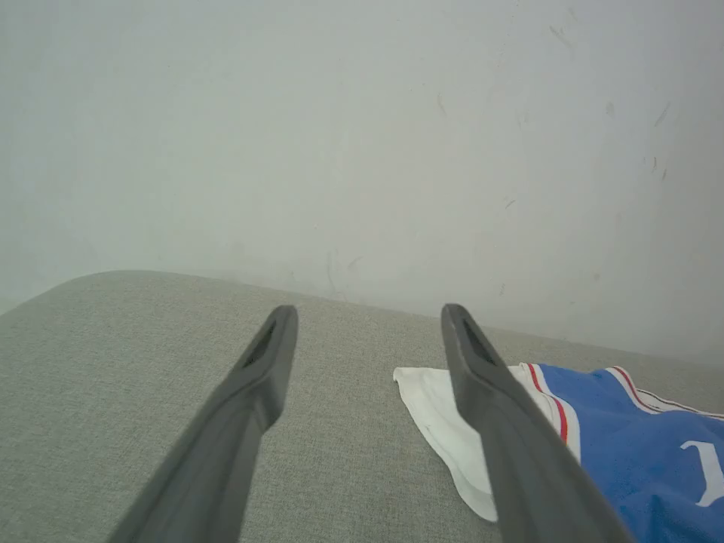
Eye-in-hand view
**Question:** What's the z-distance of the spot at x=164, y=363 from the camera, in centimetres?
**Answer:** Approximately 29.8 centimetres.

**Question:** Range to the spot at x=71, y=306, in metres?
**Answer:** That's 0.365 metres.

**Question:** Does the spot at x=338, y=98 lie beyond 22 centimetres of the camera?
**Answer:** yes

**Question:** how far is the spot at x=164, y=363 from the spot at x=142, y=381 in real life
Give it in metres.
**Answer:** ~0.023 metres

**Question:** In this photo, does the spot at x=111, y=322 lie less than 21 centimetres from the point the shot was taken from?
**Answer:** no

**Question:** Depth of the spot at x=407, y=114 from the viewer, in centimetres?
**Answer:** It's roughly 45.2 centimetres from the lens.

